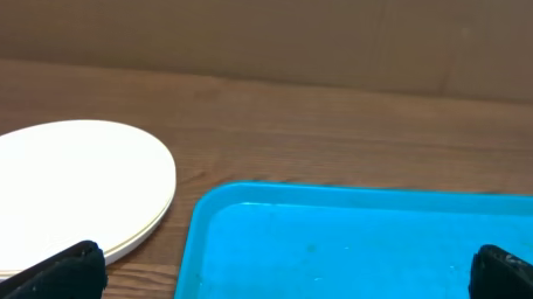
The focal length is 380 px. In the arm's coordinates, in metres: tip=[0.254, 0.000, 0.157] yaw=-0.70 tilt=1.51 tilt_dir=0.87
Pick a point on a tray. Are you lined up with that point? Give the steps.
Tray: at (324, 261)
Going straight down, the gripper lands: below the picture
Offset right in the picture ≈ 0.051 m
Offset up in the picture ≈ 0.149 m
Picture right, in the arm's axes = (cos(yaw), sin(yaw)) = (cos(-0.70), sin(-0.70)) = (0.765, -0.644)
Picture up, in the arm's axes = (-sin(yaw), cos(yaw)) = (0.644, 0.765)
Move = offset right × picture right + offset up × picture up = 0.051 × (0.765, -0.644) + 0.149 × (0.644, 0.765) = (0.135, 0.081) m
Goal = tip + move = (0.254, 0.000) + (0.135, 0.081) = (0.389, 0.081) m
Distance to move = √(0.135² + 0.081²) = 0.157 m
Lined up (within 0.02 m)? 0.157 ≥ 0.02, so no
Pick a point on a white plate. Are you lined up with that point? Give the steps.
White plate: at (64, 183)
Going straight down, the gripper lands: below the picture
Offset right in the picture ≈ -0.183 m
Offset up in the picture ≈ 0.204 m
Picture right, in the arm's axes = (cos(yaw), sin(yaw)) = (cos(-0.70), sin(-0.70)) = (0.765, -0.644)
Picture up, in the arm's axes = (-sin(yaw), cos(yaw)) = (0.644, 0.765)
Move = offset right × picture right + offset up × picture up = -0.183 × (0.765, -0.644) + 0.204 × (0.644, 0.765) = (-0.009, 0.274) m
Goal = tip + move = (0.254, 0.000) + (-0.009, 0.274) = (0.245, 0.274) m
Distance to move = √((-0.009)² + 0.274²) = 0.274 m
Lined up (within 0.02 m)? 0.274 ≥ 0.02, so no
